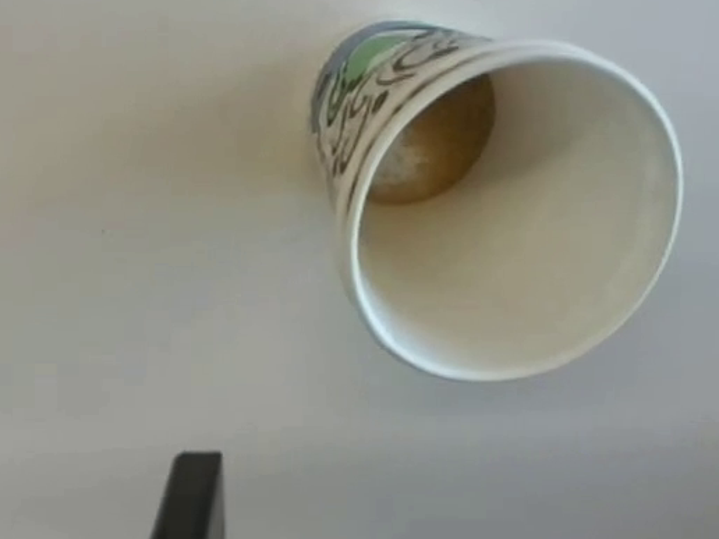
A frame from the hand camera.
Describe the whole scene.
A paper cup with a dark swirly pattern and a patch of green on its outside is seen from above on a plain, pale surface. Its open end shows a whitish interior with a brown stain at the bottom. A dark object, likely part of the gripper, pokes in at the bottom edge toward the left.
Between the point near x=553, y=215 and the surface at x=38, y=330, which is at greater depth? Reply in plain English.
The surface at x=38, y=330 is deeper.
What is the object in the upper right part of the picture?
A paper cup
